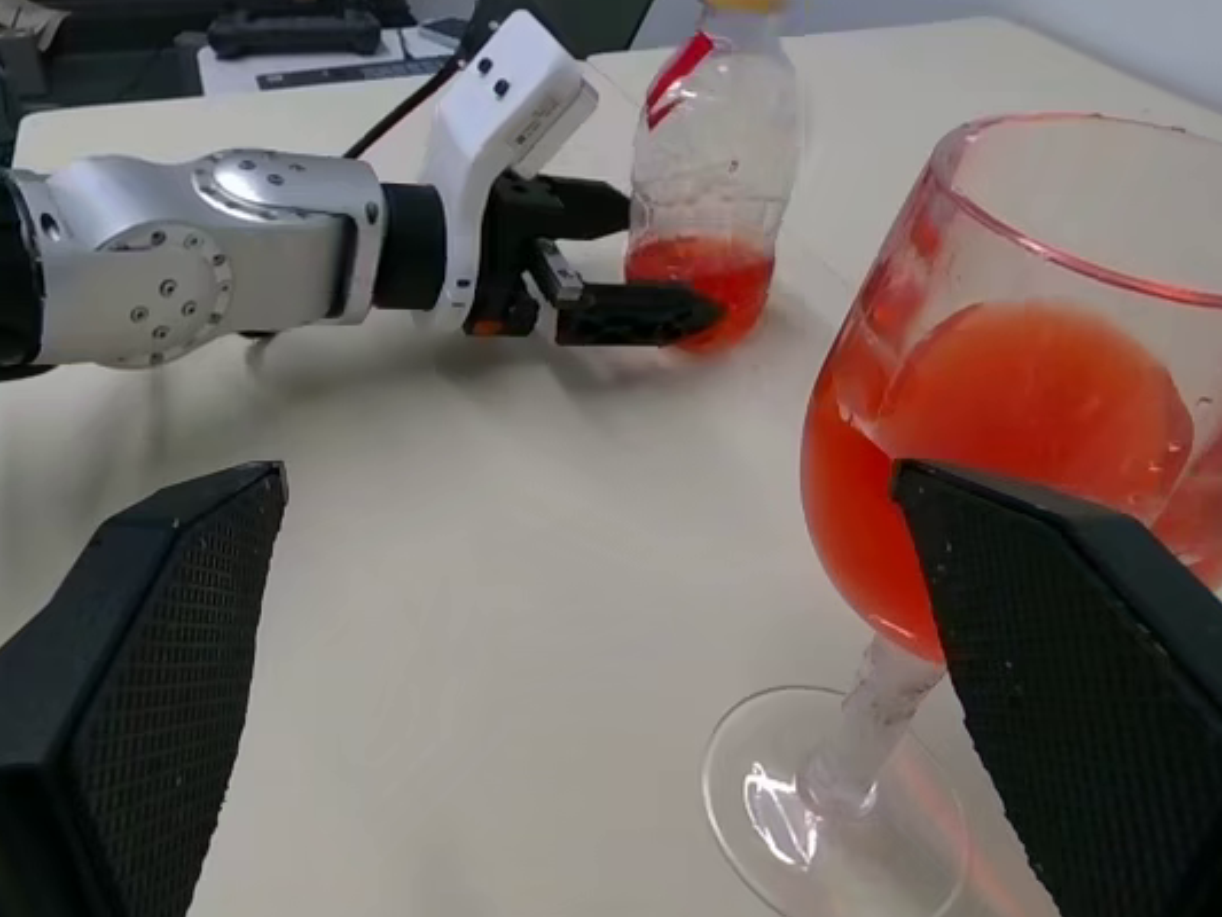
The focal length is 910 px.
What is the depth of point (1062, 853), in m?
0.072
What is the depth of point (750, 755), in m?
0.259
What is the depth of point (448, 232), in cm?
35.3
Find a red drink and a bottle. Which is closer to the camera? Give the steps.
Red drink: at (1032, 390), depth ≈ 14.0 cm
Bottle: at (718, 150), depth ≈ 34.8 cm
Depths: 14.0 < 34.8
Closer: red drink
